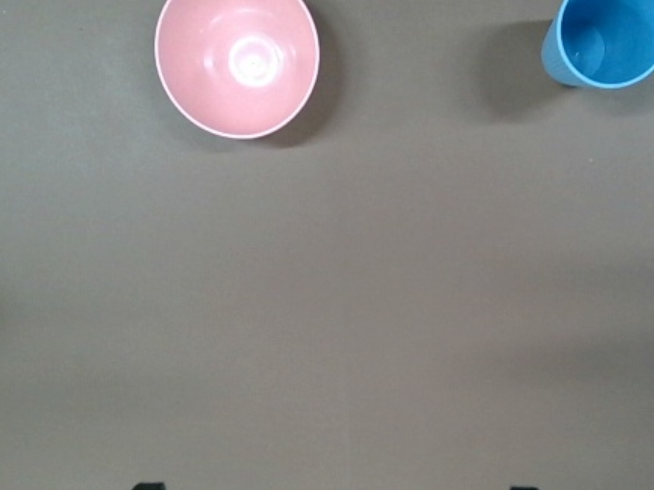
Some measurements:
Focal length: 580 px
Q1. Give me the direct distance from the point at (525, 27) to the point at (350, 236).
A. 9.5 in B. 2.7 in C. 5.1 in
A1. A

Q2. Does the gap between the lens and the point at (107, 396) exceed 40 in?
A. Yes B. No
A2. B

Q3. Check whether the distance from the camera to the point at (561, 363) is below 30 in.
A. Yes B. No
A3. A

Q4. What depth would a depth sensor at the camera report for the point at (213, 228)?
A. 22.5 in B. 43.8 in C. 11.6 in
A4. A

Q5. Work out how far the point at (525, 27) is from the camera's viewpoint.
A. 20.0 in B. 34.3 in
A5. A

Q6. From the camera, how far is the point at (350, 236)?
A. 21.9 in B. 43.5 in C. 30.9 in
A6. A

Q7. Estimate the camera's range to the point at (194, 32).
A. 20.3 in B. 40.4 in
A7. A

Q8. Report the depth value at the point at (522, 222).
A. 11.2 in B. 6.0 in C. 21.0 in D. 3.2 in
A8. C

